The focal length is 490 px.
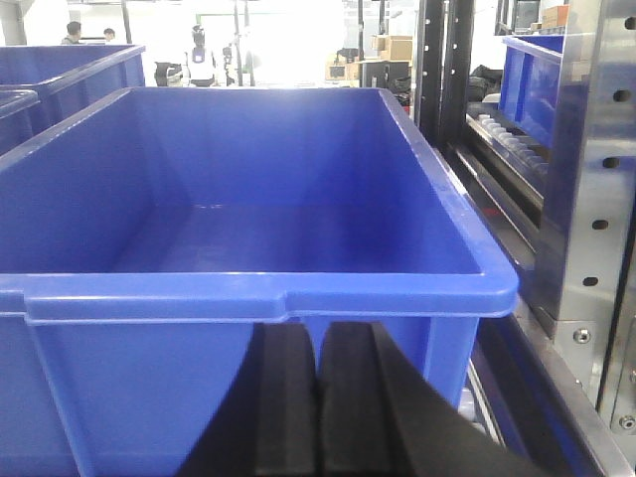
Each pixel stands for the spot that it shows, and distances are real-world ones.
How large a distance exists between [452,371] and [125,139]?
0.49 metres

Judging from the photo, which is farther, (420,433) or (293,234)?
(293,234)

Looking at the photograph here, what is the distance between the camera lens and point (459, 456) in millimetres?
67

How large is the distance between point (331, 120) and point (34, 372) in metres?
0.48

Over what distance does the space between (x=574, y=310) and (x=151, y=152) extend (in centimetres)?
53.4

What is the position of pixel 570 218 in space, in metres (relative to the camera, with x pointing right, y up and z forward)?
(0.199, 0.003, 0.390)

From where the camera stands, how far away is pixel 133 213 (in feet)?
2.04

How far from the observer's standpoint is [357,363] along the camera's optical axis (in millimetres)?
94

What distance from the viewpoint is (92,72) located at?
815 mm

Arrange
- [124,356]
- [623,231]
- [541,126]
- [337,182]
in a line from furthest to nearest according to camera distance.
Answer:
[541,126], [337,182], [623,231], [124,356]

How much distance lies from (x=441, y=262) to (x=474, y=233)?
0.142ft

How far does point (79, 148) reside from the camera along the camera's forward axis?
0.49 meters

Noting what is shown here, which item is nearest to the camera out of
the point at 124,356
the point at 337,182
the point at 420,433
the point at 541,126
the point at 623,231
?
the point at 420,433

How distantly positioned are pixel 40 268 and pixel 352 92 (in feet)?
1.37

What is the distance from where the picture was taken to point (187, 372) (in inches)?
10.56

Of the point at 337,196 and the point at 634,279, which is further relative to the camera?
the point at 337,196

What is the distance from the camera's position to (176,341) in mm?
258

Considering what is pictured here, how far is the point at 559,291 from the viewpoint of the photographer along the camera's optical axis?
410mm

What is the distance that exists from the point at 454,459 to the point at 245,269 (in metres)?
0.50

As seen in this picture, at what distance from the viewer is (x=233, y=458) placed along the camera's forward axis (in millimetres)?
68

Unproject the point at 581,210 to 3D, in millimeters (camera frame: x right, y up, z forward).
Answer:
(206, 9, 385)

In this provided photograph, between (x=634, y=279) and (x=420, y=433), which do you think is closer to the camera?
(x=420, y=433)

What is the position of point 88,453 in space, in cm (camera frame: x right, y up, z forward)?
(-13.8, -14.0, 29.9)
